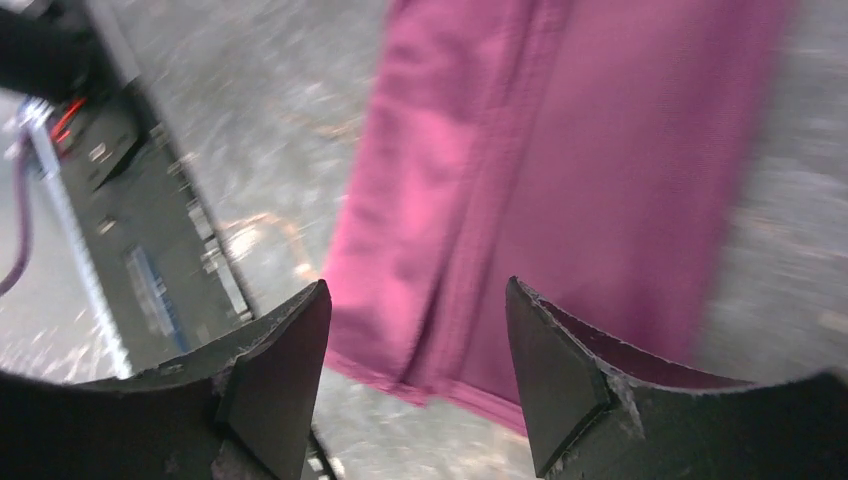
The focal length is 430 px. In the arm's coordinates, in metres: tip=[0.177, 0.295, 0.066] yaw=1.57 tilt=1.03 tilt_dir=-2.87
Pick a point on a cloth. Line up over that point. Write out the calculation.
Cloth: at (560, 122)
Going straight down, the gripper lands at: (471, 286)
Offset right in the picture ~ 0.043 m
Offset up in the picture ~ 0.072 m
Picture right, in the arm's axes = (cos(yaw), sin(yaw)) = (cos(1.57), sin(1.57)) = (0.001, 1.000)
Picture up, in the arm's axes = (-sin(yaw), cos(yaw)) = (-1.000, 0.001)
Move = offset right * picture right + offset up * picture up = 0.043 * (0.001, 1.000) + 0.072 * (-1.000, 0.001) = (-0.072, 0.043) m
Goal = tip + move = (0.177, 0.295) + (-0.072, 0.043) = (0.105, 0.338) m
Distance to move = sqrt((-0.072)**2 + 0.043**2) = 0.084 m
Lined up already (within 0.02 m)? 0.084 >= 0.02, so no
